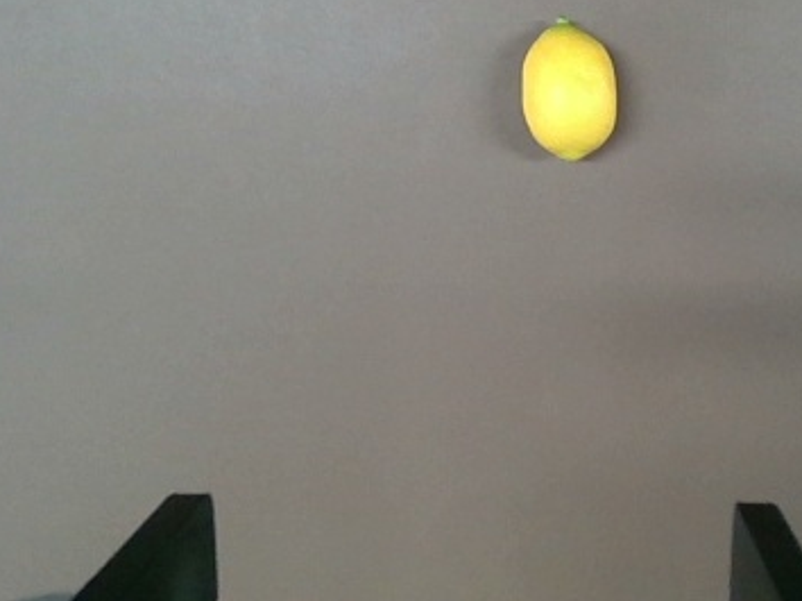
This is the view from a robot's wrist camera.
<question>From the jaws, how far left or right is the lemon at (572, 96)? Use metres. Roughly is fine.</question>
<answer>0.04 metres to the right, roughly.</answer>
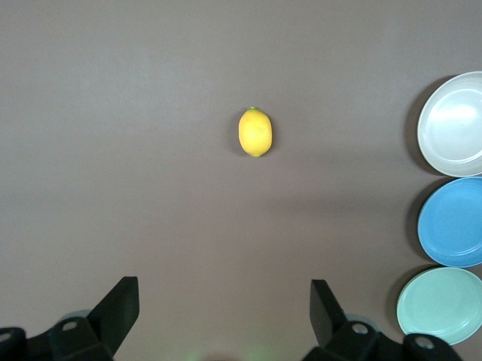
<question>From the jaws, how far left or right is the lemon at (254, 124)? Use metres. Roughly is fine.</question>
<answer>0.03 metres to the right, roughly.</answer>
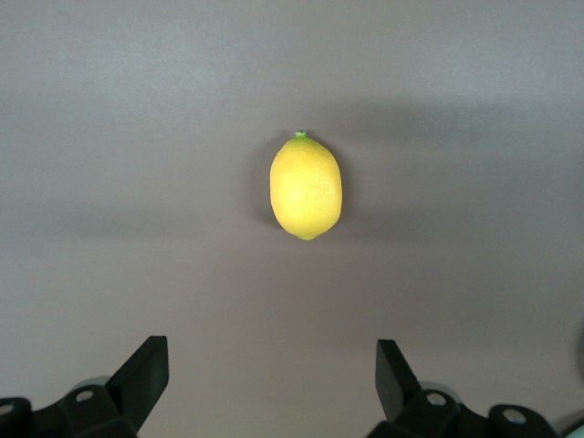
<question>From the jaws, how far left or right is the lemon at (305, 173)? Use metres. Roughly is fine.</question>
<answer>0.02 metres to the right, roughly.</answer>
